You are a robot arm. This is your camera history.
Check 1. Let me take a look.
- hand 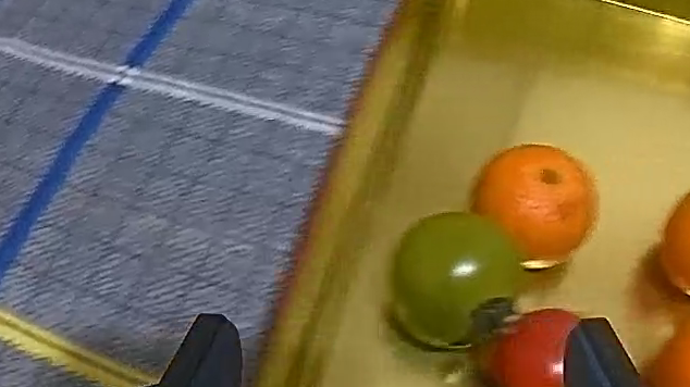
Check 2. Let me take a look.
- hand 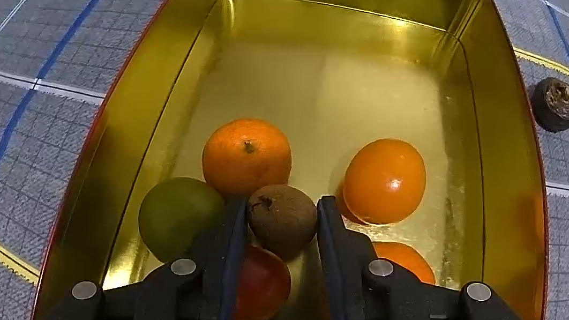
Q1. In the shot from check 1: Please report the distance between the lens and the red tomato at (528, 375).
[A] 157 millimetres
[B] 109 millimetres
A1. [A]

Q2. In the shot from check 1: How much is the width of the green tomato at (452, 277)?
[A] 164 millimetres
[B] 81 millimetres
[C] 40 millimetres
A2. [C]

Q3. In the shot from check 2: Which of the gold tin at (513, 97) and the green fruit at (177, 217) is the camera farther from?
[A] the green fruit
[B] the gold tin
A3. [B]

